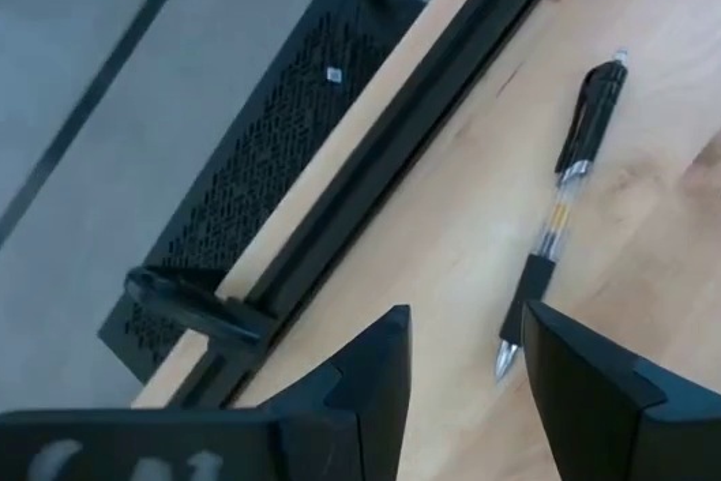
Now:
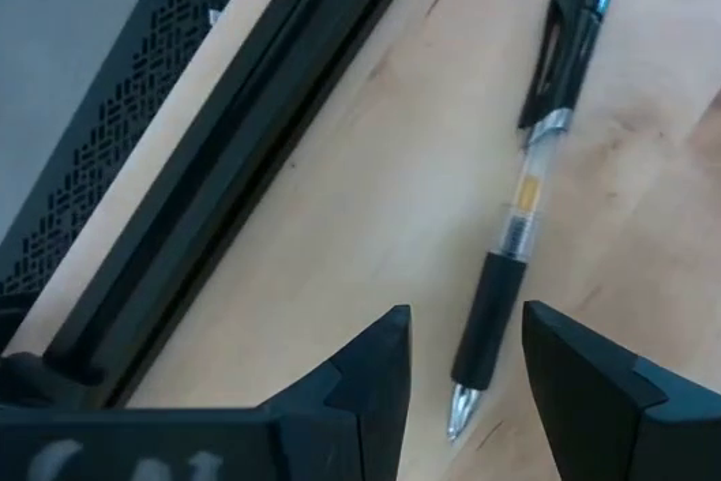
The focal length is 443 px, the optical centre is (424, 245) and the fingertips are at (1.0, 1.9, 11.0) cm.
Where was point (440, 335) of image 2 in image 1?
[494, 308]
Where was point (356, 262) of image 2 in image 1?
[440, 256]
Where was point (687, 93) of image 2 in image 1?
[676, 152]
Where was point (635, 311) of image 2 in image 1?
[633, 302]
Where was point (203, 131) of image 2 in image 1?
[348, 173]
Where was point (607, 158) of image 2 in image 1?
[616, 195]
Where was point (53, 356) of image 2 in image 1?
[250, 301]
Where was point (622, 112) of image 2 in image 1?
[628, 163]
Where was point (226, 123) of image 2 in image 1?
[364, 166]
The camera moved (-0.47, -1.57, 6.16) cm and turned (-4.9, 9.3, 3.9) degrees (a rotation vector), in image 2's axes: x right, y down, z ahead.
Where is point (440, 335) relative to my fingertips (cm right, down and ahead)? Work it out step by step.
Match in image 1: (494, 308)
Lens distortion: small
Corrected for the turn = (494, 308) rotated by (4.9, -9.3, -3.9) degrees = (424, 267)
Parallax in y = 267 - 335 = -68 px
Pixels from centre = 267 - 245 = 22 px
Depth = (focal length * move down - pixels from centre * move ahead) / parallax = (443 * (-1.57) - 22 * 6.16) / (-68) = (-695.51 - 135.52) / (-68) = -831.03 / (-68) = 12.2 cm
Right of the camera = (x - centre x) * depth / focal length = (440 - 424) * 12.2 / 443 = 0.4 cm
Down from the camera = (y - centre y) * depth / focal length = (335 - 245) * 12.2 / 443 = 2.5 cm
From the fingertips = (right, down, depth) - fingertips = (0.4, 2.5, 12.2) - (1.0, 1.9, 11.0) = (-0.6, 0.6, 1.2) cm
If I closed now, would that point be between the fingertips? maybe
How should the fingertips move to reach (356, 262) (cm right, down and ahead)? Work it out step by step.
Match in image 1: (440, 256)
Lens distortion: small
Corrected for the turn = (440, 256) rotated by (4.9, -9.3, -3.9) degrees = (367, 219)
Parallax in y = 219 - 262 = -43 px
Pixels from centre = 219 - 245 = -26 px
Depth = (focal length * move down - pixels from centre * move ahead) / parallax = (443 * (-1.57) - (-26) * 6.16) / (-43) = (-695.51 - (-160.16)) / (-43) = -535.35 / (-43) = 12.5 cm
Right of the camera = (x - centre x) * depth / focal length = (356 - 424) * 12.5 / 443 = -1.9 cm
Down from the camera = (y - centre y) * depth / focal length = (262 - 245) * 12.5 / 443 = 0.5 cm
From the fingertips = (right, down, depth) - fingertips = (-1.9, 0.5, 12.5) - (1.0, 1.9, 11.0) = (-2.9, -1.4, 1.5) cm
If I closed now, would that point be between the fingertips? no
